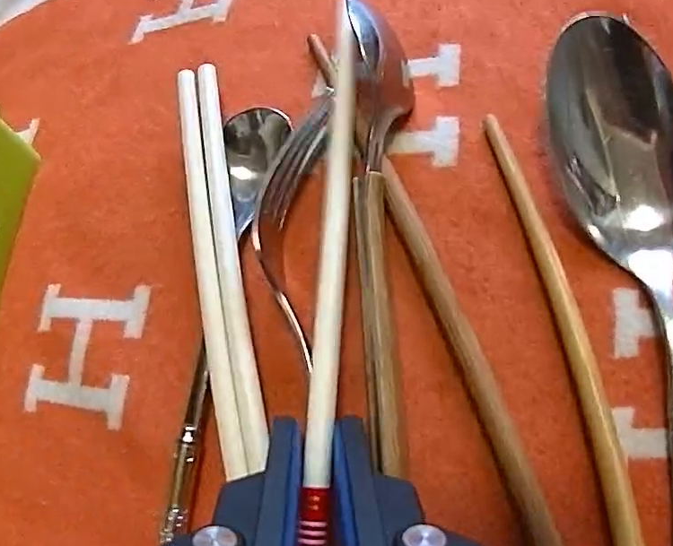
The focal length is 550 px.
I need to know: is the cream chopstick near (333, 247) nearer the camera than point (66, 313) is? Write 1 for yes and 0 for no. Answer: 1
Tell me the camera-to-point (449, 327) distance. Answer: 12.4 centimeters
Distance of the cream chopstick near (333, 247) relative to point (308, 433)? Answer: 4.3 centimeters
